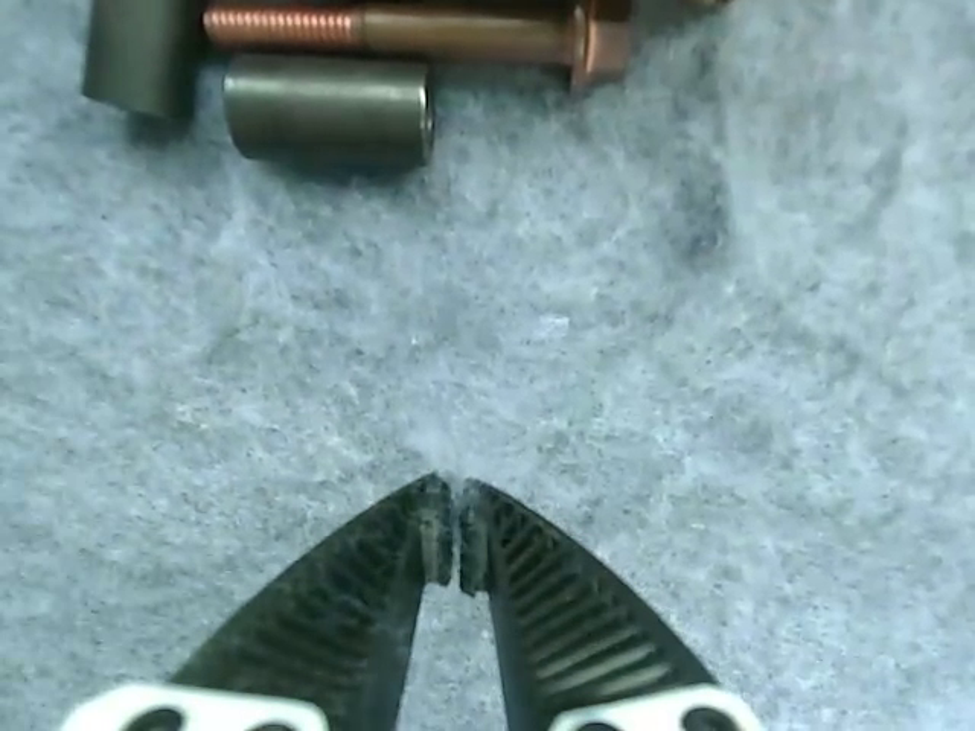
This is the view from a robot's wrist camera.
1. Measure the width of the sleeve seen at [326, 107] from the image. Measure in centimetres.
I'd say 2 centimetres.
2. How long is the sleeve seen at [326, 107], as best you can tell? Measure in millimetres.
Roughly 36 millimetres at its longest.
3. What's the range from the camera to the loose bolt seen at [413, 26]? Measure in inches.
It's roughly 5 inches from the lens.
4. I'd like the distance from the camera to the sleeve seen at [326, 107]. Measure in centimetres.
The depth is 12 centimetres.
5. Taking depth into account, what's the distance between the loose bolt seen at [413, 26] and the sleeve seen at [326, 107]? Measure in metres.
Somewhere around 0.02 metres.
